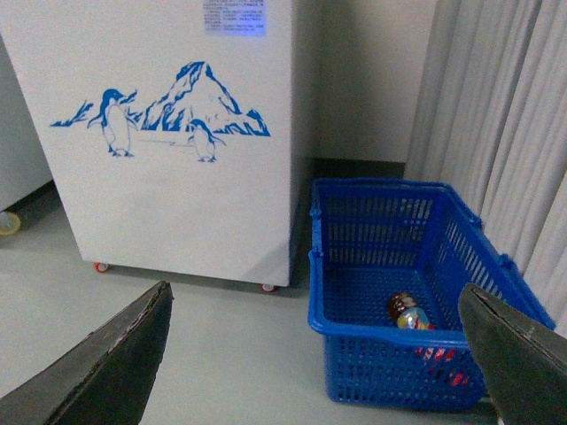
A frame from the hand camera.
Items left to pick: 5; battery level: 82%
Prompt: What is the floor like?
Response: It is a plain, smooth grey floor.

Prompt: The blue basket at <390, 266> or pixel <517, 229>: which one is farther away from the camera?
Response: the blue basket at <390, 266>

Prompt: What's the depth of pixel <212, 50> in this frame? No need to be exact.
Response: 56 cm

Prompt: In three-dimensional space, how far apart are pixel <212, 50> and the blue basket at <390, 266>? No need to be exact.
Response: 65 cm

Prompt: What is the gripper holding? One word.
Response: Nothing

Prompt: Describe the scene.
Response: A blue plastic crate with a small, colourful item inside sits on a grey floor. To its left is a large white panel or box with a blue drawing of penguins and mountains, standing on small wheels. Dark gripper fingers show at the lower edges, and a pale ribbed surface is on the right.

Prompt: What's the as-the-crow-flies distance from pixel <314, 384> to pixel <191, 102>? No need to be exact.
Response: 57 cm

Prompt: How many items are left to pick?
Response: 5 items

